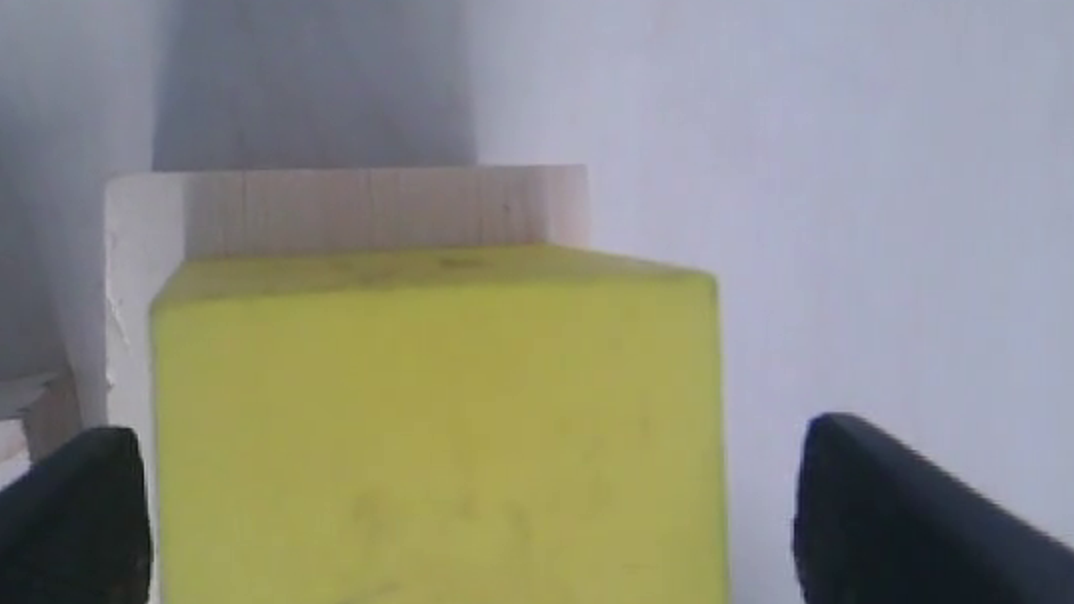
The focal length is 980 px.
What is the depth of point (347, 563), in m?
0.099
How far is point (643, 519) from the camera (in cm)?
10.4
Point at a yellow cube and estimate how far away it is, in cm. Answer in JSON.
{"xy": [439, 463], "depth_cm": 10.0}
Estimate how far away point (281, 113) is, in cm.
23.4
